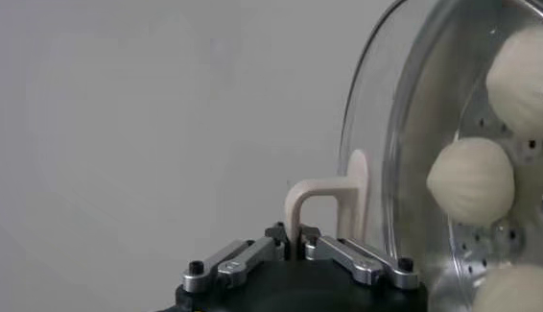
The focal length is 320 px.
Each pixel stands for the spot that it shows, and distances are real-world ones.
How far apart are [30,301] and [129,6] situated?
1.927 feet

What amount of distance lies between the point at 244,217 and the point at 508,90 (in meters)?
0.441

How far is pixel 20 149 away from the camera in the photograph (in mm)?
561

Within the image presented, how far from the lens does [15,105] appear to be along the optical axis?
549 millimetres

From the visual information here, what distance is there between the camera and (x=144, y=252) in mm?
583

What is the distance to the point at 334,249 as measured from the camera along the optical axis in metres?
0.178

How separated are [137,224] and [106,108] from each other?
0.694ft

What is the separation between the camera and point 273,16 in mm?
500

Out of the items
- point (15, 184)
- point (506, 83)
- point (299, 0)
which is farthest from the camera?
point (15, 184)

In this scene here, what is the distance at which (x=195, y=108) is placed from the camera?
0.535 m

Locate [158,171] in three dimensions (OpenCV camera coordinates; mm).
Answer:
(-199, 27, 557)

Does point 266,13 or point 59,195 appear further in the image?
point 59,195

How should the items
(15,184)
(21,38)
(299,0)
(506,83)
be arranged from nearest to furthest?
(506,83), (299,0), (21,38), (15,184)

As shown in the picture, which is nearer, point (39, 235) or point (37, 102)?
point (37, 102)

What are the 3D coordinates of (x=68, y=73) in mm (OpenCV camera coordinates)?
(-346, -141, 537)

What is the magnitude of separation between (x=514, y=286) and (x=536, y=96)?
12.0 cm

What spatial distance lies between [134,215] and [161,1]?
0.370 meters

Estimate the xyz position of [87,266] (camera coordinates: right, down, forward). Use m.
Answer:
(-0.347, 0.208, 0.592)

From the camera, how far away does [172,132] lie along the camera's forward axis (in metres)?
0.544

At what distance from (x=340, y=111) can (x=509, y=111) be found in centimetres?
31.9

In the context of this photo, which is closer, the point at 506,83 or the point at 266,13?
the point at 506,83

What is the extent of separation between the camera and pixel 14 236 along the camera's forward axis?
1.933ft

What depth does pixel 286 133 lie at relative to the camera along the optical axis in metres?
0.533
